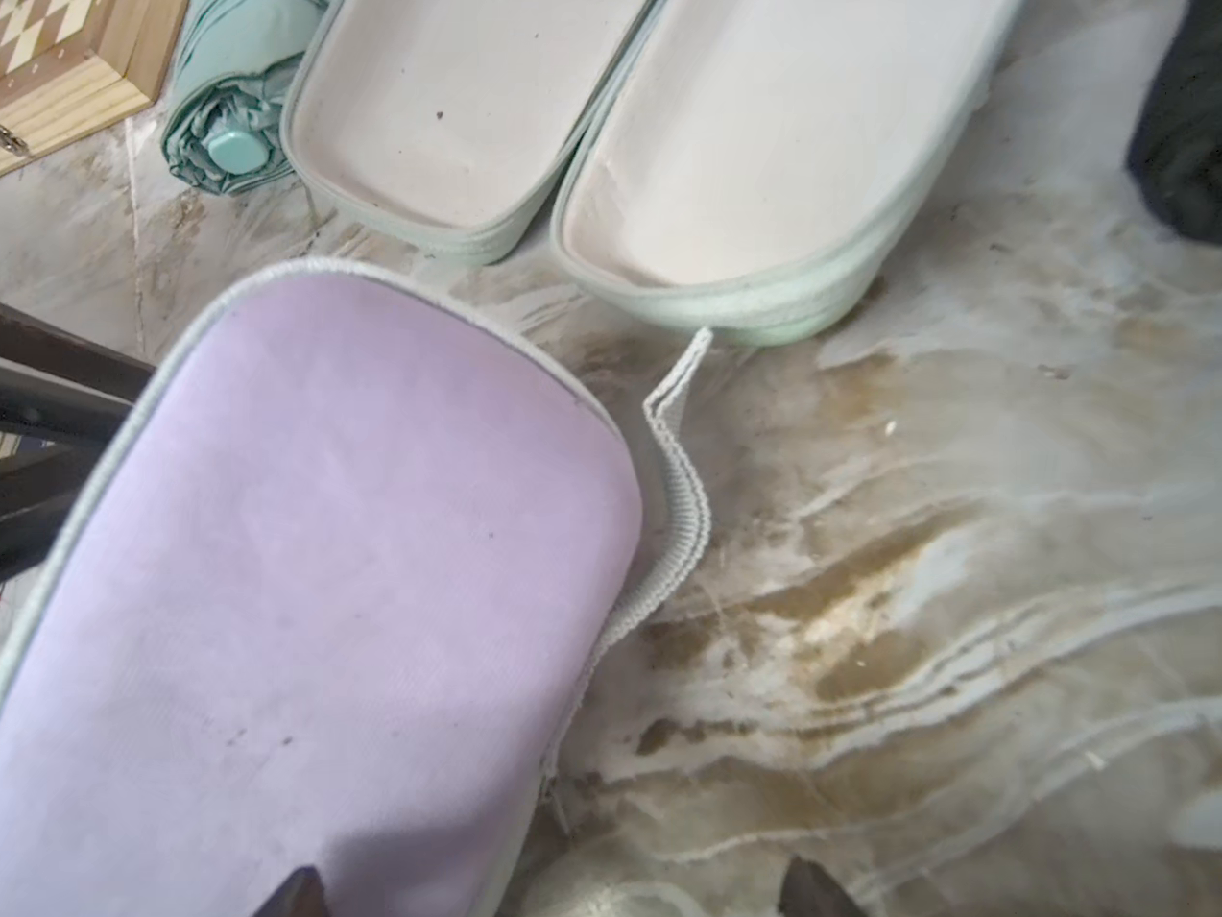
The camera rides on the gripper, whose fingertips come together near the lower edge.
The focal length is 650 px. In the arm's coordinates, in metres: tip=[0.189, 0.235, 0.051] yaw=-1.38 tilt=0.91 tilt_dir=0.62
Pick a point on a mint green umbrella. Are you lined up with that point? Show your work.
Mint green umbrella: pixel (258, 1)
Going straight down, the gripper lands at: (651, 869)
Error right in the image ≈ -0.115 m
Error up in the image ≈ 0.248 m
Image right, in the arm's axes = (cos(yaw), sin(yaw)) = (cos(-1.38), sin(-1.38)) = (0.190, -0.982)
Image up, in the arm's axes = (-sin(yaw), cos(yaw)) = (0.982, 0.190)
Move = error right × image right + error up × image up = -0.115 × (0.190, -0.982) + 0.248 × (0.982, 0.190) = (0.222, 0.160) m
Goal = tip + move = (0.189, 0.235) + (0.222, 0.160) = (0.411, 0.395) m
Length of the move = √(0.222² + 0.160²) = 0.274 m
Lined up (within 0.02 m)? 0.274 ≥ 0.02, so no
